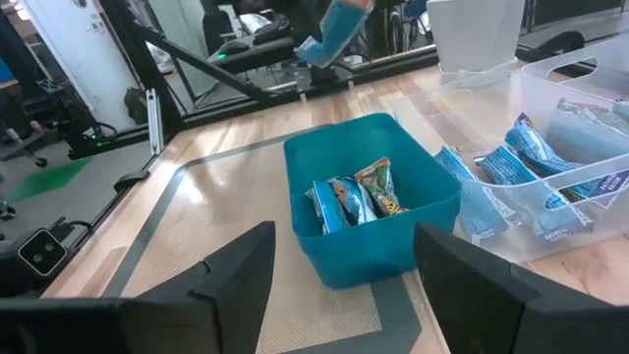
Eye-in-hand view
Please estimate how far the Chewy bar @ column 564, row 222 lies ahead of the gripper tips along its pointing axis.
Around 0.103 meters forward.
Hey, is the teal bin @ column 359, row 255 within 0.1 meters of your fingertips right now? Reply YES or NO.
NO
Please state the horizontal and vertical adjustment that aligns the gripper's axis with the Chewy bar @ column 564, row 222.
The gripper should go 0.166 meters to the right and 0.052 meters down.
